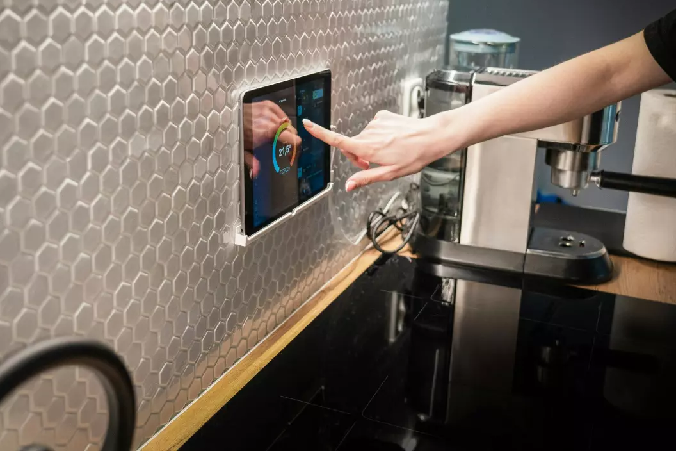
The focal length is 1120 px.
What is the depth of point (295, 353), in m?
1.353
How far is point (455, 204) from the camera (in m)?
1.665
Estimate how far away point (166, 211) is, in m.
1.175
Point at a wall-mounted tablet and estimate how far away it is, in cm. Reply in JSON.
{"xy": [283, 147], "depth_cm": 136.0}
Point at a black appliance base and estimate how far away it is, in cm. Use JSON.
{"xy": [537, 259], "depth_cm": 162.7}
